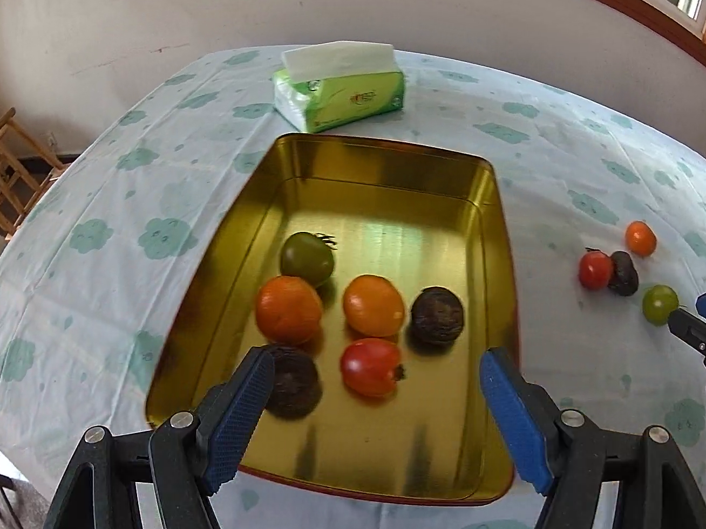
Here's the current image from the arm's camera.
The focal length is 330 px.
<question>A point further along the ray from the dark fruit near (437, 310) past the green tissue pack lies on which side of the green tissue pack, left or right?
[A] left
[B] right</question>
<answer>A</answer>
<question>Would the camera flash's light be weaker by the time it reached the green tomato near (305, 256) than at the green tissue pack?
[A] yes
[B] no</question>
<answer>B</answer>
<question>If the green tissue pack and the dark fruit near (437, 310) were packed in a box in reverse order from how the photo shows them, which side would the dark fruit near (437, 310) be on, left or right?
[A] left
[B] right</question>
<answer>A</answer>
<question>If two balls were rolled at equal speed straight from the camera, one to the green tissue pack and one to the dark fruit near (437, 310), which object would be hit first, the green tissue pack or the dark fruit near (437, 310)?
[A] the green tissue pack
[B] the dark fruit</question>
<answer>B</answer>
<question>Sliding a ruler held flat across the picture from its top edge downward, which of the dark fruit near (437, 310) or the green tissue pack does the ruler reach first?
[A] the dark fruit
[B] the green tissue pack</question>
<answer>B</answer>
